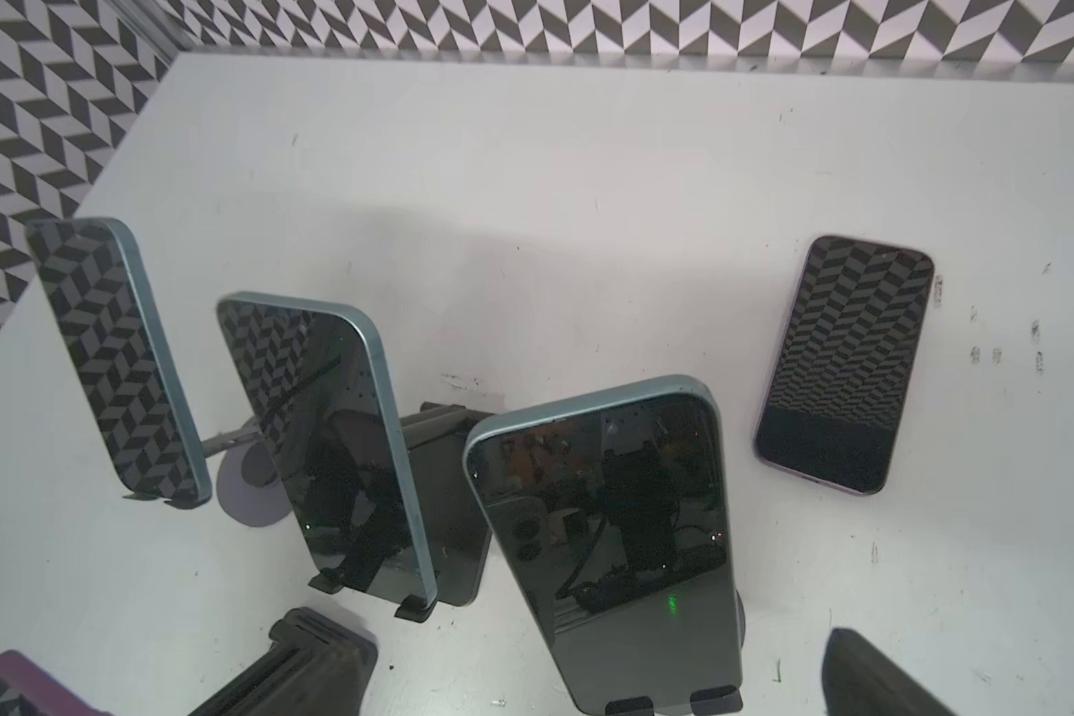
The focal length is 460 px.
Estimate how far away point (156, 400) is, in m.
0.250
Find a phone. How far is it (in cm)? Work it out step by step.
Position in the image: (829, 423)
Endpoints: (815, 480), (874, 243)
Span in the image = √((874 - 815)² + (480 - 243)²) = 244 px
Actual span ≈ 14.9 cm
Depth = focal length · actual span / span in the image = 460 · 14.9 / 244 = 28.1 cm
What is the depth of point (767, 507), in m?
0.265
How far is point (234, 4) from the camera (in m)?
0.488
